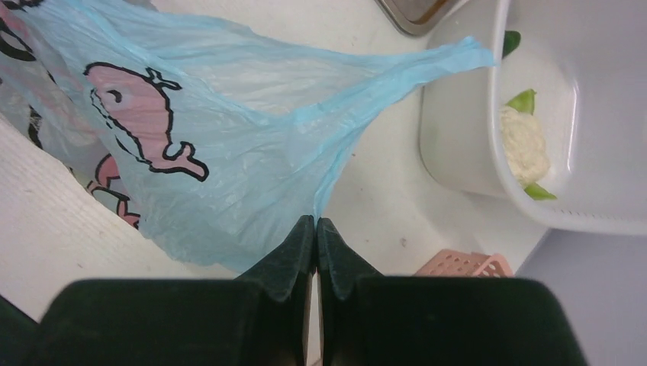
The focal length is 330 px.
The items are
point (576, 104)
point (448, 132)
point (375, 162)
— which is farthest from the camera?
point (576, 104)

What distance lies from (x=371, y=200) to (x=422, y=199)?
76mm

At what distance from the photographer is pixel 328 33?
38.3 cm

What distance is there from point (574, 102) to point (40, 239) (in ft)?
2.334

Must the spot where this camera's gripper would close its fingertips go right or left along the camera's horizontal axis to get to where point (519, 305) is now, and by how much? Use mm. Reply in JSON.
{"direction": "right", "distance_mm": 22}

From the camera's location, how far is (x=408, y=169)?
1.400 ft

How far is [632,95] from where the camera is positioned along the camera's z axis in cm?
46.0

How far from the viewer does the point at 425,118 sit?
0.412m

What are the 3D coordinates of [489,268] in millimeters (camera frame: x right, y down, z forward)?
(197, 100, 385)

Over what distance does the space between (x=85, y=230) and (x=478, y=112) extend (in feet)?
1.249

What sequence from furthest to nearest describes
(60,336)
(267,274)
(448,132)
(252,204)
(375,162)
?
1. (375,162)
2. (448,132)
3. (252,204)
4. (267,274)
5. (60,336)

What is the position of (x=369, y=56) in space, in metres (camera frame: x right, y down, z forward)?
(0.059, -0.152, 0.398)

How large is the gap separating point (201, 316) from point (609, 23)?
0.594 m

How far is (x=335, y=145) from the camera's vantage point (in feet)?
0.557

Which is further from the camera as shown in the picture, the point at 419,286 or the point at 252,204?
the point at 252,204

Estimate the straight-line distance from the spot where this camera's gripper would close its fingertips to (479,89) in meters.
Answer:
0.243

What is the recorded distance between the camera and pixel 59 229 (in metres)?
0.296

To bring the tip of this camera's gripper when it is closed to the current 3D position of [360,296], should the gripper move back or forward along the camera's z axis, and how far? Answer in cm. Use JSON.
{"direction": "back", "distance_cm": 11.5}

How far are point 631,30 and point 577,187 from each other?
21.5 centimetres

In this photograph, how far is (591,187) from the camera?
478mm

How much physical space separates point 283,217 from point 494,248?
1.398ft

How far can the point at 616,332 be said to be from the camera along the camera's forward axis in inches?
16.21

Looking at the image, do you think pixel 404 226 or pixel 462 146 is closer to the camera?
pixel 462 146

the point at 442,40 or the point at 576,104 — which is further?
the point at 576,104

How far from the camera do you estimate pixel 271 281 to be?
76 mm

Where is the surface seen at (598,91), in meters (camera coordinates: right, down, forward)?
(0.418, -0.138, 0.492)

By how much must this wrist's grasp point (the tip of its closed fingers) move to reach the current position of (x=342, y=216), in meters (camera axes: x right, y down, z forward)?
(0.028, 0.023, 0.246)
